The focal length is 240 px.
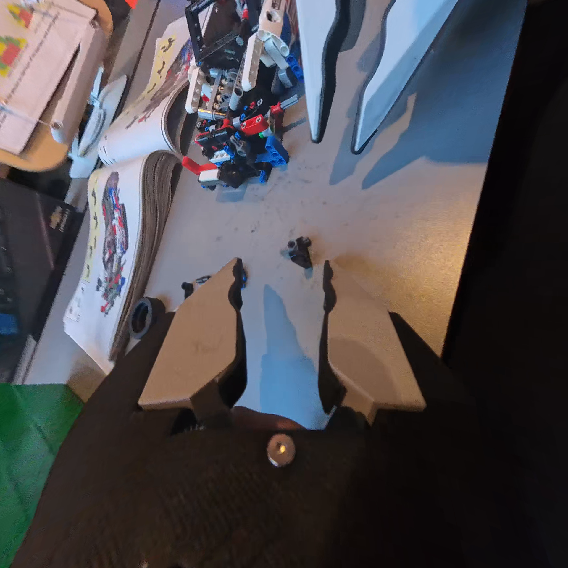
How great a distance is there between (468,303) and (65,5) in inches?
27.48

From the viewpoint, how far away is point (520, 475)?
0.308 ft

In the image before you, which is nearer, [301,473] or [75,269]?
[301,473]

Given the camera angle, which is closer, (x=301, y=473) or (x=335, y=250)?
(x=301, y=473)

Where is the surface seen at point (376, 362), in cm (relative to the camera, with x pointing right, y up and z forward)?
(2.8, -2.4, 7.3)

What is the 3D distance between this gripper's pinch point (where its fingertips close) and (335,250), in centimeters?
3.5

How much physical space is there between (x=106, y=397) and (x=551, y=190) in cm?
18.5

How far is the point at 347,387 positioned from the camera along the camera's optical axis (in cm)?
6.7

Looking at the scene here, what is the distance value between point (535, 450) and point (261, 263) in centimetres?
16.9

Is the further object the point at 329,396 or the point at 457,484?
the point at 329,396

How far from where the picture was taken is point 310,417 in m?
0.14

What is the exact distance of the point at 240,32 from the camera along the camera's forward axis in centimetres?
17.7

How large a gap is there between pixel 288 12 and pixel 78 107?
1.373 ft

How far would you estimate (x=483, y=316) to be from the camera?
4.28 inches

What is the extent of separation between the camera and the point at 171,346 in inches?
3.06

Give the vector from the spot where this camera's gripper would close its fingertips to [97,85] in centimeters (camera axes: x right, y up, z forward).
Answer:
(-38.6, 39.6, 34.1)

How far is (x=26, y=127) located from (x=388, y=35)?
53.4 centimetres

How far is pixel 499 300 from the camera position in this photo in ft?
0.35

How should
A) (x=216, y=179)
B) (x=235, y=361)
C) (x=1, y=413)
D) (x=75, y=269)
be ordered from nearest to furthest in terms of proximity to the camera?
(x=235, y=361) → (x=216, y=179) → (x=1, y=413) → (x=75, y=269)

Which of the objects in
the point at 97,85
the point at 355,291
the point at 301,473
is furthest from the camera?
the point at 97,85

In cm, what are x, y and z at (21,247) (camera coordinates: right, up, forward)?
(-48.1, 6.7, 43.6)

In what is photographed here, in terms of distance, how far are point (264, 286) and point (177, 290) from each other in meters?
0.11

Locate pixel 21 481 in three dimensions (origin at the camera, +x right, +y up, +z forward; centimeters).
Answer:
(-17.3, -13.0, 15.7)

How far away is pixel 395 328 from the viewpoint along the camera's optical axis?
0.09m

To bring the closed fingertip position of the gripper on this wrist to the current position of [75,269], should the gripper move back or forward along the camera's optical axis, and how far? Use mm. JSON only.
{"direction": "forward", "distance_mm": 262}

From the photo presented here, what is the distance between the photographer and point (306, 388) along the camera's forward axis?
14.6cm

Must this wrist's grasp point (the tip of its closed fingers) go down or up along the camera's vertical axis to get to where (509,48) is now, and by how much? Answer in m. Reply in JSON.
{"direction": "up", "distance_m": 0.108}
